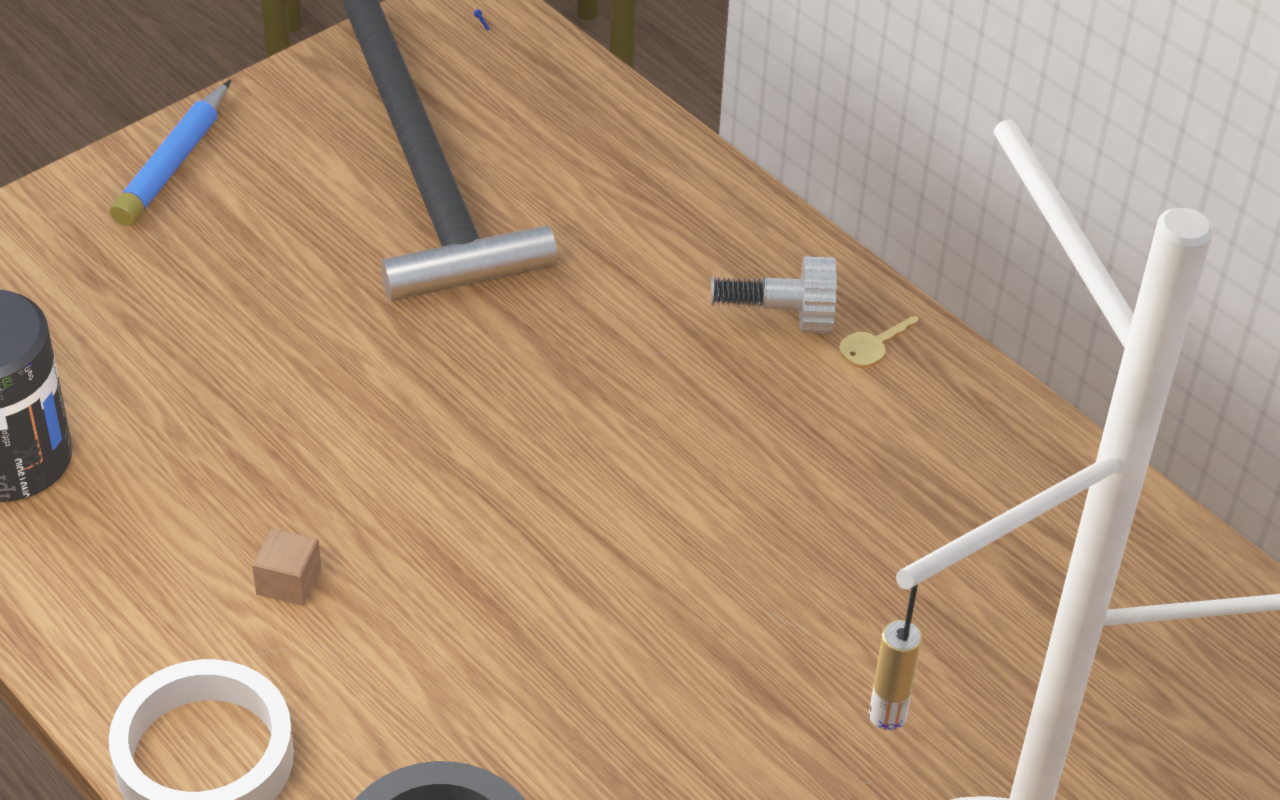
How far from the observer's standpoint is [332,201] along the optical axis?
1629mm

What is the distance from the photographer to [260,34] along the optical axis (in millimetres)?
3138

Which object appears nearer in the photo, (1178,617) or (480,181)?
(1178,617)

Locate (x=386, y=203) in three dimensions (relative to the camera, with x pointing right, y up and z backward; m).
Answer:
(-0.168, 0.130, -1.630)

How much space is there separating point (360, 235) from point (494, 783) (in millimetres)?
471

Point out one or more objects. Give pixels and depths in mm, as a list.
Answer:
- key (870, 345): 1551 mm
- marker (167, 158): 1628 mm

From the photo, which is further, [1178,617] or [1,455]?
[1,455]

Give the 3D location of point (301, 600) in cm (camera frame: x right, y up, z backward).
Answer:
(-19.2, -11.4, -139.5)

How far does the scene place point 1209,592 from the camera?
142.9 cm

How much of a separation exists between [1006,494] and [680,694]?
0.249m

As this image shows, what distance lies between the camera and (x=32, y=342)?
1.381m

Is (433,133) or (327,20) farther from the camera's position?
(327,20)

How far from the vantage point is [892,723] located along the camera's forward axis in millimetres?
921

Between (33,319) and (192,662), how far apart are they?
22.0 centimetres

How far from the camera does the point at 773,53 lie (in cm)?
207.3

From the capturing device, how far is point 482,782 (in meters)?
1.266

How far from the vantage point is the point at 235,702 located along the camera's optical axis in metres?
1.351

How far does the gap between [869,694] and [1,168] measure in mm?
1868
